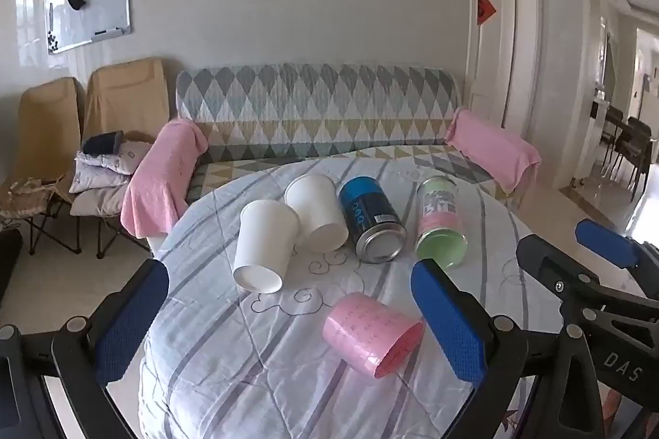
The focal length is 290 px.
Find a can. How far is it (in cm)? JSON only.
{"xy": [377, 233], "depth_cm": 31.5}
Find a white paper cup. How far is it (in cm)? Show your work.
Pixel: (269, 231)
Endpoints: (260, 293), (273, 200)
Size in the image = √((273 - 260)² + (293 - 200)²) = 94 px
True size ≈ 10.5 cm
Distance = focal length × true size / size in the image = 290 × 10.5 / 94 = 32.4 cm
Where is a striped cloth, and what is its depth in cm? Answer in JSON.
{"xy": [245, 393], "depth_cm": 19.6}
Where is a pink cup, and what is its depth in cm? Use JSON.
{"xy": [372, 337], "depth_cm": 19.6}
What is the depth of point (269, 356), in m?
0.23
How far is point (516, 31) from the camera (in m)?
1.82
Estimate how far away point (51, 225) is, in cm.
143.9
